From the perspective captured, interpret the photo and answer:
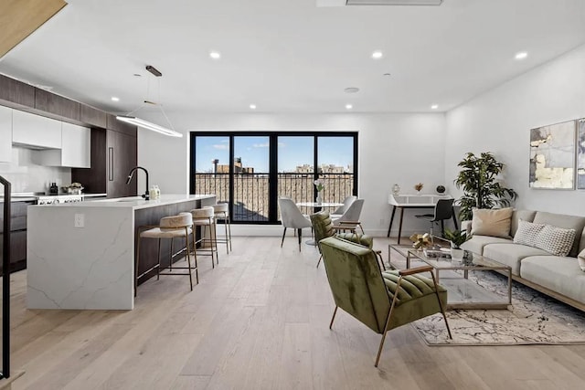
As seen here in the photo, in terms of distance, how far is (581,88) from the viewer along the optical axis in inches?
151

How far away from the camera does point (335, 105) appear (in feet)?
21.9

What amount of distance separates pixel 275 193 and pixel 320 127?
1735 mm

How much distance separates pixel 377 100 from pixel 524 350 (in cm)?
482

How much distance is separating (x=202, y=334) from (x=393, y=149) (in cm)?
590

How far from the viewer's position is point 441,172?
24.1 ft

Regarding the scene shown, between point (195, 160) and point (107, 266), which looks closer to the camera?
point (107, 266)

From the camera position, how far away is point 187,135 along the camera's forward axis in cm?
745

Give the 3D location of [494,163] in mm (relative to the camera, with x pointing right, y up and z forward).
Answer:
(3120, 481, 5289)

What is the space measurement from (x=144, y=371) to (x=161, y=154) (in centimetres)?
596

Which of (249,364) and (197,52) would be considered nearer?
(249,364)

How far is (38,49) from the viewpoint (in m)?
3.92

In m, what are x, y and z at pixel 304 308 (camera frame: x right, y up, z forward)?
(0.12, -1.06, 3.19)

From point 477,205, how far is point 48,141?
22.3ft

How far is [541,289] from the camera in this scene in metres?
3.25

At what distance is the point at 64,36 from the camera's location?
3.58 metres

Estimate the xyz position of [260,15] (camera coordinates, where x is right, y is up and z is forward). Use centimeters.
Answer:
(-30, 166, 316)

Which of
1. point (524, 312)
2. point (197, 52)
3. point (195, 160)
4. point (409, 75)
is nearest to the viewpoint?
point (524, 312)

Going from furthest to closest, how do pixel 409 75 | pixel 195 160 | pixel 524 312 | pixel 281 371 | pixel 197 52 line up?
pixel 195 160
pixel 409 75
pixel 197 52
pixel 524 312
pixel 281 371

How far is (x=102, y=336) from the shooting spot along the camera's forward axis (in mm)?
2584

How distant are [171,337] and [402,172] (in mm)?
6012

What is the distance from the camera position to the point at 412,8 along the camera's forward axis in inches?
118

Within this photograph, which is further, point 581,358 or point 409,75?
point 409,75
